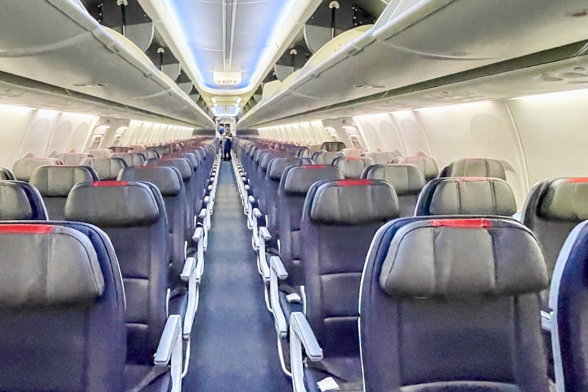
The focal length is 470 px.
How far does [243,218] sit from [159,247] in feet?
24.3

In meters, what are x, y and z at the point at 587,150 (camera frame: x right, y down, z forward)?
(2.91, -0.45, 5.04)

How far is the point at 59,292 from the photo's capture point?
4.54 ft

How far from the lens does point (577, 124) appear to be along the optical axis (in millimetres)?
5162

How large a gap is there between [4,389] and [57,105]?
6784mm

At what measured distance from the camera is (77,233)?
4.64 ft

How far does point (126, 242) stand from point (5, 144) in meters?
5.91

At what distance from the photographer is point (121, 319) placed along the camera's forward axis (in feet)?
4.96

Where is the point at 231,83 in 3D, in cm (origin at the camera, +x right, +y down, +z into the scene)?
(-230, -406, 1697)

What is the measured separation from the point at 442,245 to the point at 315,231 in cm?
133

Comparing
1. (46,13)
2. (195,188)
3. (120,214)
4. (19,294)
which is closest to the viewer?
(19,294)

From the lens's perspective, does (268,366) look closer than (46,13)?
No

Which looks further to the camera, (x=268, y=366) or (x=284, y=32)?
(x=284, y=32)

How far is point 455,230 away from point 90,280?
1195 millimetres

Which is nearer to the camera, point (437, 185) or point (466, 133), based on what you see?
point (437, 185)

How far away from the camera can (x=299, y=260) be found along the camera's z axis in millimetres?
4224

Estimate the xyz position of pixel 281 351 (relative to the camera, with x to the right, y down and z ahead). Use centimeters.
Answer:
(-11, 116, 350)

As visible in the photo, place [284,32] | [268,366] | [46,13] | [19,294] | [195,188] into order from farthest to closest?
[284,32] > [195,188] > [268,366] > [46,13] > [19,294]

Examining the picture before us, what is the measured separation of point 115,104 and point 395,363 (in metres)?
7.99

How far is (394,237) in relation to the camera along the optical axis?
1.62 m

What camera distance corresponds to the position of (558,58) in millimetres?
3274

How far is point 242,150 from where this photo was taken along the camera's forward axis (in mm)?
21052

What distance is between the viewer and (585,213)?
2.90 m
